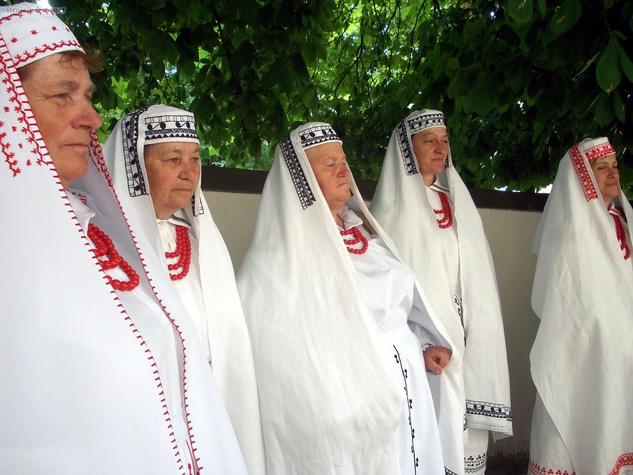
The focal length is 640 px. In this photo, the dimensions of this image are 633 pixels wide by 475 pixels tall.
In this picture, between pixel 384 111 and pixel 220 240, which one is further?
pixel 384 111

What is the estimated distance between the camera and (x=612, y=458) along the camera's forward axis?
361 centimetres

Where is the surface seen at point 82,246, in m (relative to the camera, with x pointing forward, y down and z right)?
(1.48, 0.02, -0.55)

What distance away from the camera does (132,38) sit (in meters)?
5.44

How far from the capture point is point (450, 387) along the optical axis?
10.6ft

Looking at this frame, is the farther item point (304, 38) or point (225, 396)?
point (304, 38)

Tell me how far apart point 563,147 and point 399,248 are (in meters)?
3.08

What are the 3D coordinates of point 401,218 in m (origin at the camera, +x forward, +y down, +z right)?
(3.62, -0.11, 0.48)

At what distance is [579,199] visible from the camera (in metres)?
3.89

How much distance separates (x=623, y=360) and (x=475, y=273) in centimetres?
102

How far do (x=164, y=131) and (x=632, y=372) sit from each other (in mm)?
2967

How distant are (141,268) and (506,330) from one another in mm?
3979

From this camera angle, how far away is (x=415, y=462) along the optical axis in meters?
2.81

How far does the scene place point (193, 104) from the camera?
4.59 m

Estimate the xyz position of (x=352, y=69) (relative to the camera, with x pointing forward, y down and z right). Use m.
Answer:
(8.10, -2.13, 0.46)

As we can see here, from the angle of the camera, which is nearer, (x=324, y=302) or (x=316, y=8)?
(x=324, y=302)

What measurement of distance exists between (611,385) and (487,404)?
0.75 meters

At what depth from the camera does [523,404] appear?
5172 millimetres

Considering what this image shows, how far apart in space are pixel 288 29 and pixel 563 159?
1998 mm

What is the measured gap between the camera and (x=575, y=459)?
370cm

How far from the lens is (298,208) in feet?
9.56

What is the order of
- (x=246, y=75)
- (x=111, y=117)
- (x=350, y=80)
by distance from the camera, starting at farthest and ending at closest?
(x=350, y=80), (x=111, y=117), (x=246, y=75)

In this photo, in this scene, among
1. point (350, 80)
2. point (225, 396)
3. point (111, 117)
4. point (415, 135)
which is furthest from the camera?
point (350, 80)
